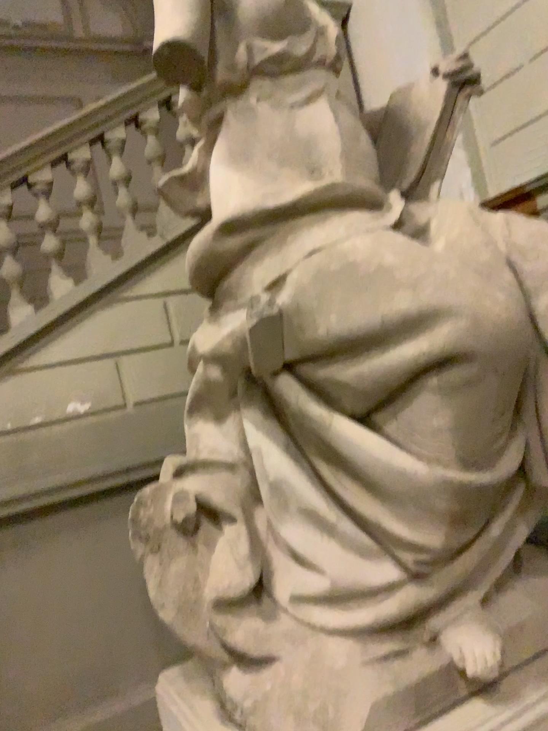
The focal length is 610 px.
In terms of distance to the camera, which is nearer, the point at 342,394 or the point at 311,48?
the point at 342,394

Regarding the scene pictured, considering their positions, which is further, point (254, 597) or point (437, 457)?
point (254, 597)

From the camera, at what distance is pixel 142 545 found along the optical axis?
6.46 ft

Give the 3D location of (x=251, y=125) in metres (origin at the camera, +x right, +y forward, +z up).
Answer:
(-0.07, 2.00, 0.76)

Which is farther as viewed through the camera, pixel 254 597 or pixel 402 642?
pixel 254 597

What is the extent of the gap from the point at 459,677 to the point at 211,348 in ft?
3.95

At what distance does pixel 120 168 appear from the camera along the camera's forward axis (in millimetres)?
3709

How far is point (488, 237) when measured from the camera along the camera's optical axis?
1.71 metres

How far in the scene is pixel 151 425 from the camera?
3.41m

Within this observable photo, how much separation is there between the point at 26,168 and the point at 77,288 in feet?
2.29

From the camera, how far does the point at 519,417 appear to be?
5.43ft

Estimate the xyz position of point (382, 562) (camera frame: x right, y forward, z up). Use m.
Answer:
(0.33, 1.84, -0.62)

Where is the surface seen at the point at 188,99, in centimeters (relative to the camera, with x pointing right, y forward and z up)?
(-29, 210, 89)

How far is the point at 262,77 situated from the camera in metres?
2.01

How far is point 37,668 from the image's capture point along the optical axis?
2707mm

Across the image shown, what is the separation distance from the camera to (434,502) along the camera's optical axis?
5.50 ft

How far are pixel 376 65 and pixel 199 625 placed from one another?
147 inches

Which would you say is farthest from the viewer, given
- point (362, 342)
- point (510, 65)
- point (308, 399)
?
point (510, 65)

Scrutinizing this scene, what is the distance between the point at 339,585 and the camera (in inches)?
72.9

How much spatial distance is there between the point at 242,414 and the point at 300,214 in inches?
28.3

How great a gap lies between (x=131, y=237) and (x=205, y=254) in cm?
169

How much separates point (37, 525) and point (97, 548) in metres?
0.30

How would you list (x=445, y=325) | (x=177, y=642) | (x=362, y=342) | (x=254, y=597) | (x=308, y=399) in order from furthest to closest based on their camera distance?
(x=177, y=642) > (x=254, y=597) > (x=308, y=399) > (x=362, y=342) > (x=445, y=325)
